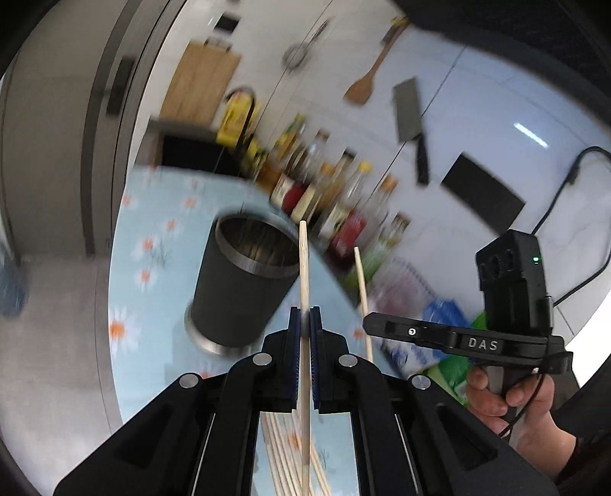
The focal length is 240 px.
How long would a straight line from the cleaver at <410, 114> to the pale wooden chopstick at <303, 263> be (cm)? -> 51.8 centimeters
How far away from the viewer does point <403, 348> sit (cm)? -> 39.5 centimeters
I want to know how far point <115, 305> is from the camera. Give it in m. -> 0.240 meters
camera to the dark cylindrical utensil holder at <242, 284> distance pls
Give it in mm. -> 197 millimeters
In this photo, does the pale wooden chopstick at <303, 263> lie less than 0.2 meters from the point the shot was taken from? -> yes
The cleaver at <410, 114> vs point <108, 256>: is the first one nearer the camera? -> yes
